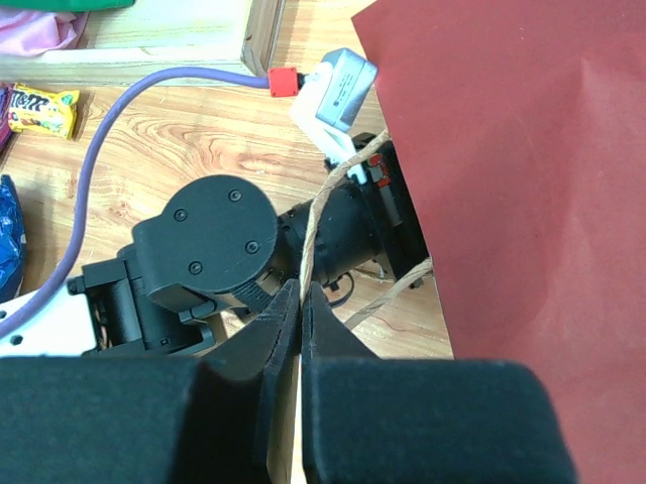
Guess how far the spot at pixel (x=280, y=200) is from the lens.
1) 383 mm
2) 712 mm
1
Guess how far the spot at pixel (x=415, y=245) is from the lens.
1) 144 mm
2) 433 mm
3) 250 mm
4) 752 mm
3
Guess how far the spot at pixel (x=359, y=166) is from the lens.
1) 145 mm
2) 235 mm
2
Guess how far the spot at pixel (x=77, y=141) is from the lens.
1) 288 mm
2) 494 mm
2
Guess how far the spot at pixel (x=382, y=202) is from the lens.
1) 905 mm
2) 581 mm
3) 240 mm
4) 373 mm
3
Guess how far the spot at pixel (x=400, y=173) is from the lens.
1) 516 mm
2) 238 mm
2
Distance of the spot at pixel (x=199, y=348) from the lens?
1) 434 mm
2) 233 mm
2
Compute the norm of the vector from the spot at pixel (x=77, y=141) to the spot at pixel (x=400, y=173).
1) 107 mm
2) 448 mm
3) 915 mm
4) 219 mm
2
